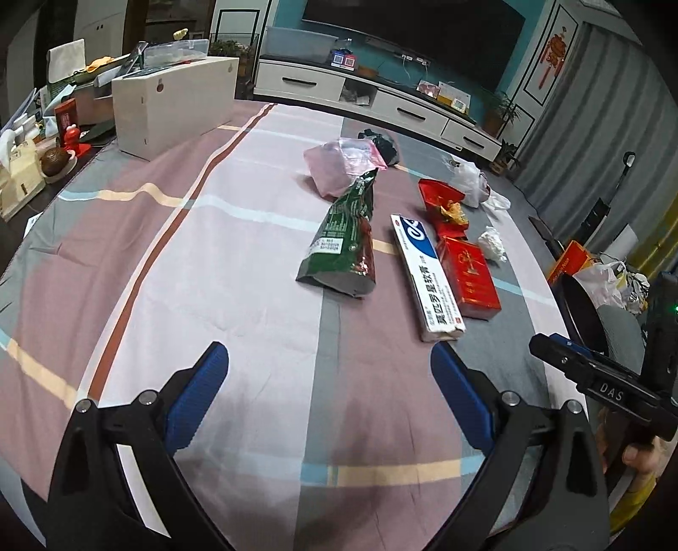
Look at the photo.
From where this photo was taken, how far away is the surface at [332, 405]? Round it. 6 in.
I'd like to know which is nearer the camera: the surface at [500, 437] or the surface at [368, 365]. The surface at [500, 437].
I want to know how far the surface at [113, 234] is from the camera. Round it. 7 in.
camera to the surface at [175, 146] distance pls
Round it. 11 in.
please estimate depth for the surface at [249, 124]
Round it. 15 in.
